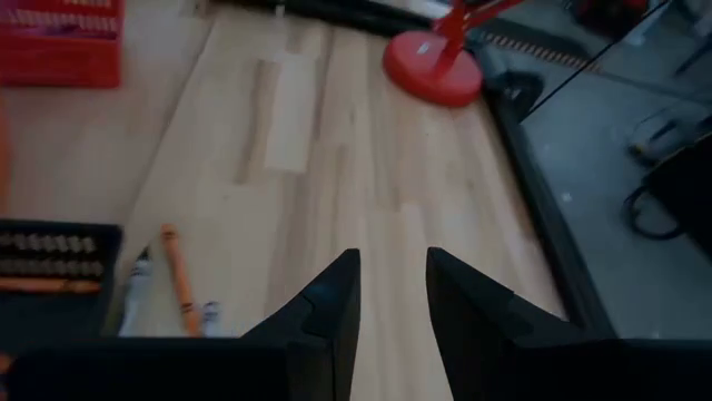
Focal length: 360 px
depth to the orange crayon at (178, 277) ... 25.7 cm
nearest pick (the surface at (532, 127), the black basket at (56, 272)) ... the black basket at (56, 272)
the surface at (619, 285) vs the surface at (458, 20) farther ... the surface at (619, 285)
